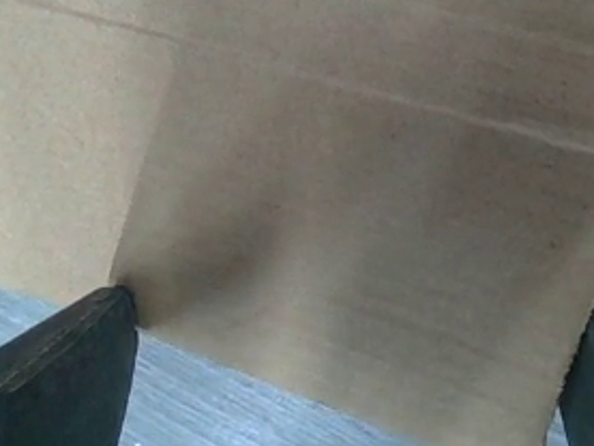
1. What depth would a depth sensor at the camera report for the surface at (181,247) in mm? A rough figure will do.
141 mm.
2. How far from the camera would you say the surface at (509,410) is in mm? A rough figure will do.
130 mm.
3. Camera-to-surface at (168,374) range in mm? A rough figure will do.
244 mm.
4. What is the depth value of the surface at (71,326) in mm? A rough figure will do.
125 mm.
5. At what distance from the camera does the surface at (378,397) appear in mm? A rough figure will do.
138 mm.
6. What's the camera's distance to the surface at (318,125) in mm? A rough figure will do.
124 mm.
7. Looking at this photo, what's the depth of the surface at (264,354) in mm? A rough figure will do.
143 mm.
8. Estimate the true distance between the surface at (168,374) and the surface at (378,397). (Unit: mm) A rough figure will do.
118 mm.
